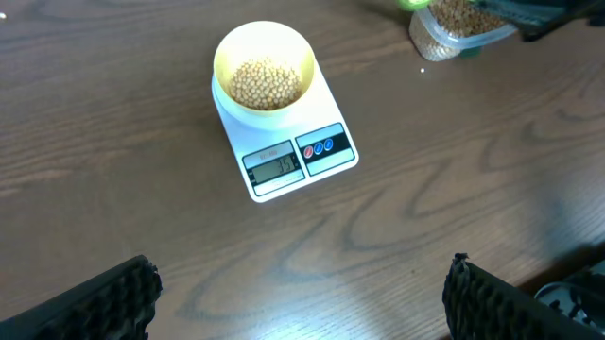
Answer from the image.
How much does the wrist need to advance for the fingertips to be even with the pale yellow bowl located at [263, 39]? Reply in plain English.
Ignoring sideways offset, the pale yellow bowl located at [263, 39] is ahead of the fingertips along the approach axis by 34.2 cm.
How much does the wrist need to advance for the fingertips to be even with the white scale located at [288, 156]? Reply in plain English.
Ignoring sideways offset, the white scale located at [288, 156] is ahead of the fingertips along the approach axis by 29.4 cm.
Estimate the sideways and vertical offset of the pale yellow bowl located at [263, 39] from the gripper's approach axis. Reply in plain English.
The alignment correction needed for the pale yellow bowl located at [263, 39] in gripper coordinates is 5.2 cm to the left and 5.1 cm up.
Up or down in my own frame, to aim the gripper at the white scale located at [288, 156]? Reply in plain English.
In the gripper's own frame, pointing straight at the white scale located at [288, 156] requires the gripper to move down.
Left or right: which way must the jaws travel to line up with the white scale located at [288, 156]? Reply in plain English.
Aligning the TCP with the white scale located at [288, 156] requires a shift to the left.
